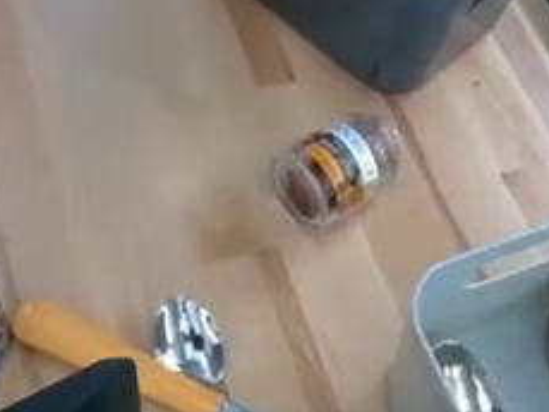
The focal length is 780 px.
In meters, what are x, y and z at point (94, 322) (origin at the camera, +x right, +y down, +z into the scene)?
(-0.077, 0.051, 0.348)

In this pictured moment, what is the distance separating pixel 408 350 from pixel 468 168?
0.15m

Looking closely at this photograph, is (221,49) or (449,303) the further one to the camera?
(221,49)

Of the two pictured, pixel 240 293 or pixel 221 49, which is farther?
pixel 221 49

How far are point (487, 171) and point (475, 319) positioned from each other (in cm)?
10.4

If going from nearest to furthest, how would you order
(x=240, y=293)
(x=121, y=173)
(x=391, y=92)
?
1. (x=240, y=293)
2. (x=121, y=173)
3. (x=391, y=92)

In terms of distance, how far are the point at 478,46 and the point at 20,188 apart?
0.886ft

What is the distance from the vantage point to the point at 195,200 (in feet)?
1.27

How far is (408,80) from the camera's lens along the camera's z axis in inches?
16.83

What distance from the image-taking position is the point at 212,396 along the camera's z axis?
0.32m

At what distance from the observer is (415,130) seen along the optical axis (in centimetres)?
42.8

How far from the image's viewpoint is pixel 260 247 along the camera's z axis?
0.38 m

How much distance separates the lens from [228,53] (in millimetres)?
443

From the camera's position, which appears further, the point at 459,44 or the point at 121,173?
the point at 459,44

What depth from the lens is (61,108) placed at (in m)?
0.41

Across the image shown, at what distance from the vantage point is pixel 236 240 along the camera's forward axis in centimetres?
37.8

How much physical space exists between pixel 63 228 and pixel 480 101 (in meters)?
0.24

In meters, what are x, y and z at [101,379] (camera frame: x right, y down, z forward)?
(-0.021, 0.021, 0.098)

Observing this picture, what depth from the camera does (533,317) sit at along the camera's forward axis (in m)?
0.36

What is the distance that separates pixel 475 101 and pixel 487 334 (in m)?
0.15

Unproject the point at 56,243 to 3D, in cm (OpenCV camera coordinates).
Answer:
(-9.8, 1.8, 36.8)

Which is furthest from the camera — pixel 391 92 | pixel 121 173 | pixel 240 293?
pixel 391 92

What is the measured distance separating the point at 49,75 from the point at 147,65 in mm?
49
